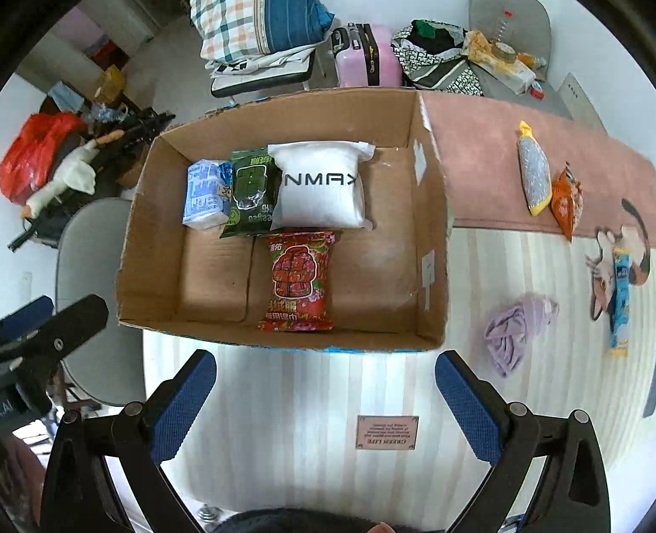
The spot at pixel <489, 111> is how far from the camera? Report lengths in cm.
~31.5 cm

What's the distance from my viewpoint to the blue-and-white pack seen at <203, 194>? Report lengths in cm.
~31.1 cm

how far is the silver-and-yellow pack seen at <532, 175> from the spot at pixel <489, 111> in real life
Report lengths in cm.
~14.0 cm

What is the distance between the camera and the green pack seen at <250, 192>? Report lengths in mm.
~298 mm

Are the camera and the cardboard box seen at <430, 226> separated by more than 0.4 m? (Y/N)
N

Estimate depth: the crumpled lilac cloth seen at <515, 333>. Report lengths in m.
~0.238 m

